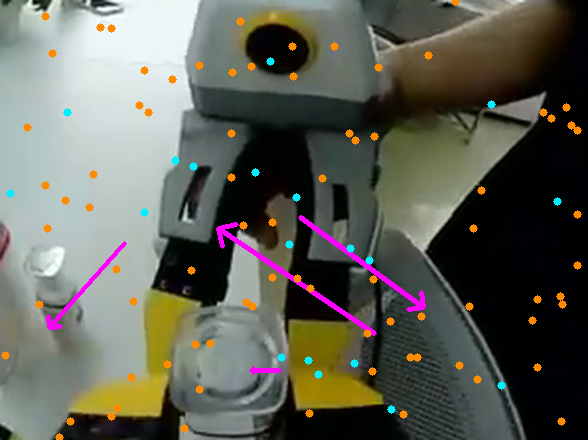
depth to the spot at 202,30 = 14 centimetres.
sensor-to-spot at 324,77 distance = 15 centimetres.
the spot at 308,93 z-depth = 16 centimetres.
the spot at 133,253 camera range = 42 centimetres.
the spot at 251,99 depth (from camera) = 16 centimetres.
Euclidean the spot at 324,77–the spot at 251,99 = 3 centimetres.
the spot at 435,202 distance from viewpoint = 197 centimetres.
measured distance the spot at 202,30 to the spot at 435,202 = 197 centimetres.
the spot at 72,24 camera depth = 84 centimetres.
